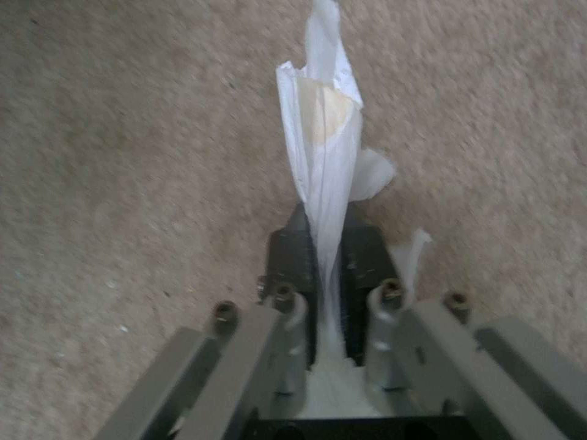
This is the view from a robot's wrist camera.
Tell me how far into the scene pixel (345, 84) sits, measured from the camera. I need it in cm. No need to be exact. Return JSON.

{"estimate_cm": 13}

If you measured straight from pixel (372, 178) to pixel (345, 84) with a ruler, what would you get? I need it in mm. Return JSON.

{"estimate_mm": 33}

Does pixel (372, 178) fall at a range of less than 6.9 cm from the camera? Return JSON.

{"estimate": false}

